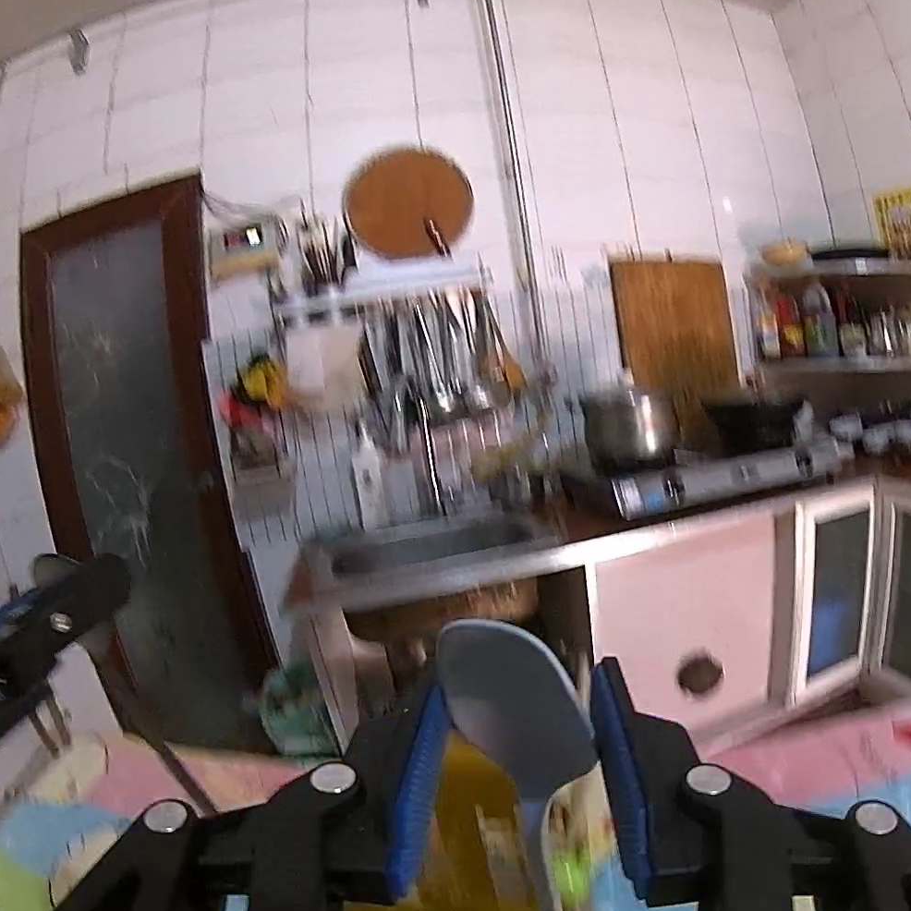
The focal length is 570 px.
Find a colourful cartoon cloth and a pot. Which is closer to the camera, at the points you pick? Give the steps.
Colourful cartoon cloth: pixel (91, 795), depth ≈ 43.9 cm
Pot: pixel (631, 427), depth ≈ 132.7 cm
Comparison: 43.9 < 132.7
Closer: colourful cartoon cloth
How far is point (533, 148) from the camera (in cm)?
148.5
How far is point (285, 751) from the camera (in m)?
1.214
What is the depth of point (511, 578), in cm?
120.1
